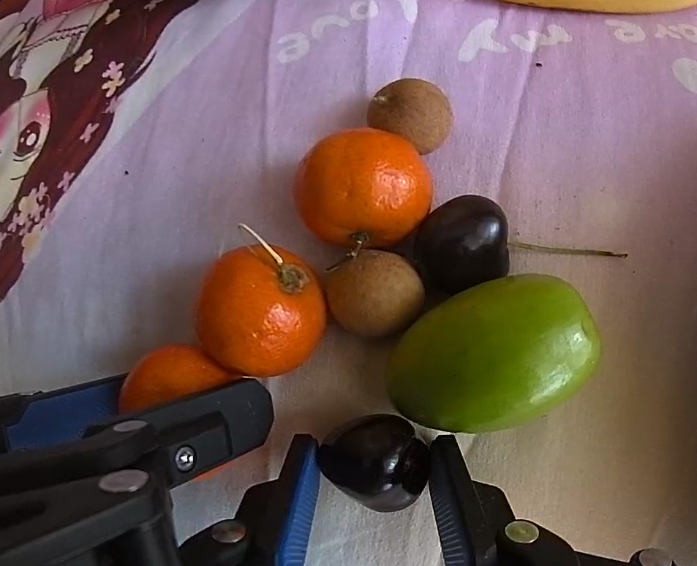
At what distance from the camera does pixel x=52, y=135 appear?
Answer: I'd estimate 179 mm.
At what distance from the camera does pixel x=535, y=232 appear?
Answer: I'd estimate 124 mm.
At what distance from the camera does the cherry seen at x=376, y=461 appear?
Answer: I'd estimate 102 mm.
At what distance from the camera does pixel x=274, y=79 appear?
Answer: I'd estimate 150 mm.
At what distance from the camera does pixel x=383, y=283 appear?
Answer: I'd estimate 114 mm.
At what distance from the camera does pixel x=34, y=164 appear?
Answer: I'd estimate 179 mm.
